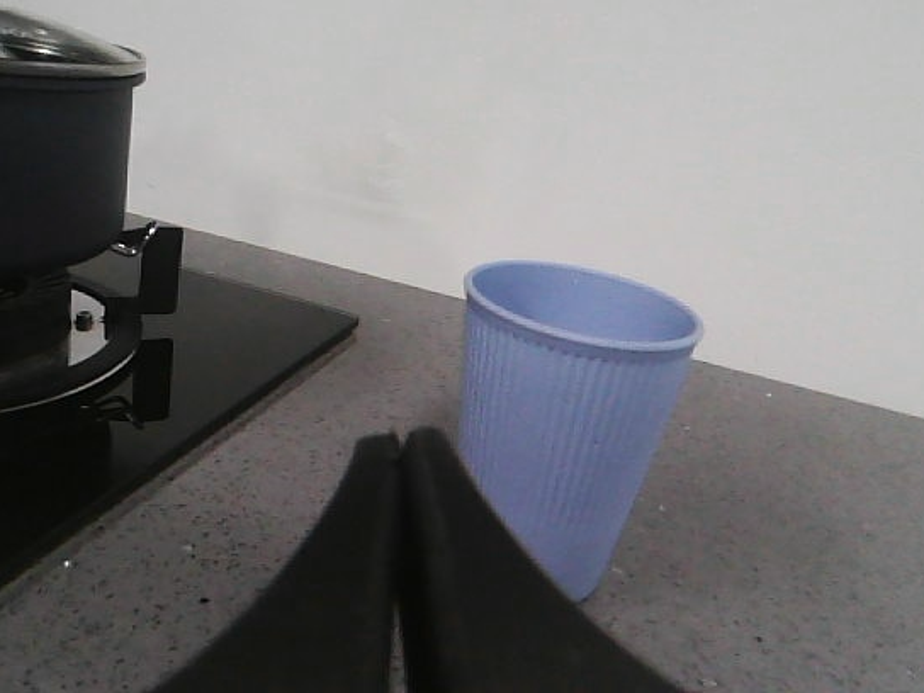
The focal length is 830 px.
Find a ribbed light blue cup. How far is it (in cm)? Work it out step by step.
Position in the image: (576, 352)
Edges: (465, 382), (650, 459)
Size in pixels = sqrt((650 - 465)**2 + (459 - 382)**2) = 200 px
Real size ~ 6.6 cm
Depth = focal length * real size / size in pixels = 830 * 6.6 / 200 = 27.4 cm
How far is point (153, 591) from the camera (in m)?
0.277
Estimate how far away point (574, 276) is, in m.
0.331
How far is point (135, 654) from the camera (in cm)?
25.0
